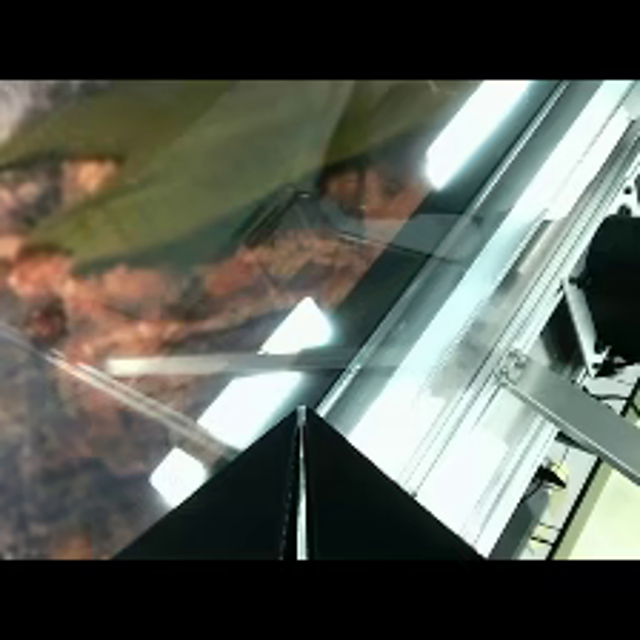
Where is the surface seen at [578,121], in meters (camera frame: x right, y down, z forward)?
(0.257, -0.192, 0.628)

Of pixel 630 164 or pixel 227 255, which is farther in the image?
pixel 630 164

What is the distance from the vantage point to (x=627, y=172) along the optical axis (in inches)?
27.10

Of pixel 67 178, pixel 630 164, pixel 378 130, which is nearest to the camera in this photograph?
pixel 67 178

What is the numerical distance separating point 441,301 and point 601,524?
398 millimetres

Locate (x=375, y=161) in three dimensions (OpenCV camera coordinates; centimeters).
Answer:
(5.3, -11.7, 47.4)

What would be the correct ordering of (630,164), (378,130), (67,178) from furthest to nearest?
1. (630,164)
2. (378,130)
3. (67,178)

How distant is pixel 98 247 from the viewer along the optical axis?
34.3 cm

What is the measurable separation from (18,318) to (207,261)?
11.1 centimetres

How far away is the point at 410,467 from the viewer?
560 millimetres

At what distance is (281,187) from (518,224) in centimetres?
26.7

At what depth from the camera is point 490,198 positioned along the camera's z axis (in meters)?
0.58

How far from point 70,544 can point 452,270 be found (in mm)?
351

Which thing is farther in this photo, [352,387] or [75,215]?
[352,387]

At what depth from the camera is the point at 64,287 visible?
33.5 cm

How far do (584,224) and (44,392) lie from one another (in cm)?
52.8

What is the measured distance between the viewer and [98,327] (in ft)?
1.16

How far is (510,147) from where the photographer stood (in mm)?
589

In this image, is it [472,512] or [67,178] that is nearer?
[67,178]

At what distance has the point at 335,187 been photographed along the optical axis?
452 millimetres

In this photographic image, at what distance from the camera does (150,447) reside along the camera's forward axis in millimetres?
394

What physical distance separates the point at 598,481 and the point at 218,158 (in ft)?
1.99

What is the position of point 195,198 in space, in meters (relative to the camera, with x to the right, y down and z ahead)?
(-0.056, -0.073, 0.376)
